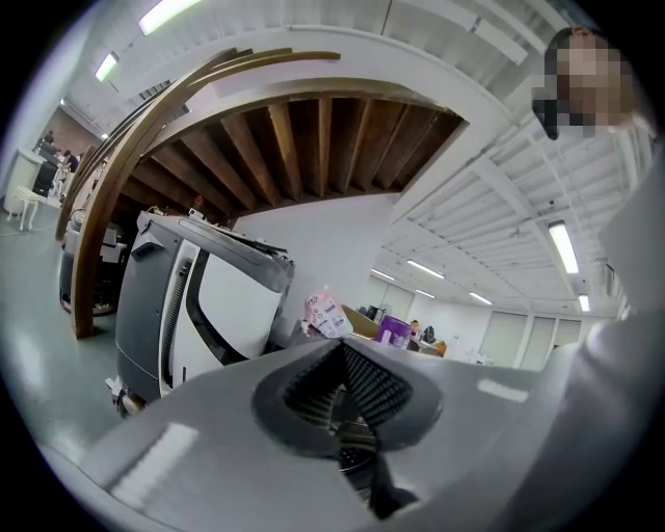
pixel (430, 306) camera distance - 5.99 m
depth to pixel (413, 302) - 6.08 m
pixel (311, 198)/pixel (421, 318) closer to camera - pixel (311, 198)
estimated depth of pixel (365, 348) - 0.09 m
